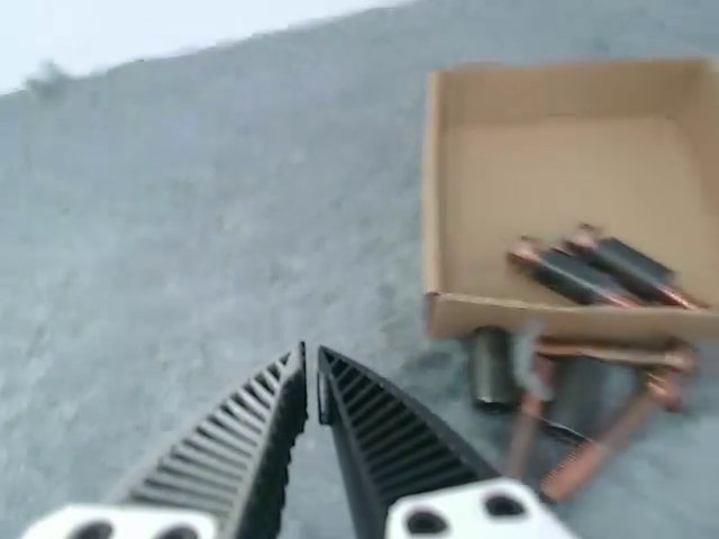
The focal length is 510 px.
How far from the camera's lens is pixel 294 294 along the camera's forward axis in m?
0.241

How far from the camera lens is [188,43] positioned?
379 millimetres

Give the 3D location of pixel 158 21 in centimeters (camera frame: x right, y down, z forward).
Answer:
(-14.9, -18.5, 37.6)

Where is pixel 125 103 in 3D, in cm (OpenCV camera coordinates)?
(-14.7, -10.6, 31.9)

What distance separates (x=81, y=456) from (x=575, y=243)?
241 mm

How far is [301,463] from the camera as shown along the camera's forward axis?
0.678 feet

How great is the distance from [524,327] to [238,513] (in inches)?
6.24

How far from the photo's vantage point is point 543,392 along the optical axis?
199 millimetres

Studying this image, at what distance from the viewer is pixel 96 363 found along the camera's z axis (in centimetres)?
24.0

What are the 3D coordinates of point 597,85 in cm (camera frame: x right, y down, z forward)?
(12.8, -10.1, 27.6)

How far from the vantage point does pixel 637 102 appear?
0.280m

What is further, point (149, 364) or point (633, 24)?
point (633, 24)

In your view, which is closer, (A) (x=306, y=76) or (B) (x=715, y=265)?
(B) (x=715, y=265)

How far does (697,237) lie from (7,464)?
0.336 metres

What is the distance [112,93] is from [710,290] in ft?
1.157

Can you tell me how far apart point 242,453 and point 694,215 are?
0.253 metres

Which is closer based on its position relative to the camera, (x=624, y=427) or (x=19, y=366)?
(x=624, y=427)

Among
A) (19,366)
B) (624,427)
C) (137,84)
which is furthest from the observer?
(137,84)

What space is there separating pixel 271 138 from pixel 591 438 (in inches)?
8.53

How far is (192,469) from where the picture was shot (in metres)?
0.084

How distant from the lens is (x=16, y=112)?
33.3 cm

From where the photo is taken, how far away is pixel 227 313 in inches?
9.52

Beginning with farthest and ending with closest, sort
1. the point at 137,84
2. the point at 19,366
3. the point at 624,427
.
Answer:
the point at 137,84
the point at 19,366
the point at 624,427
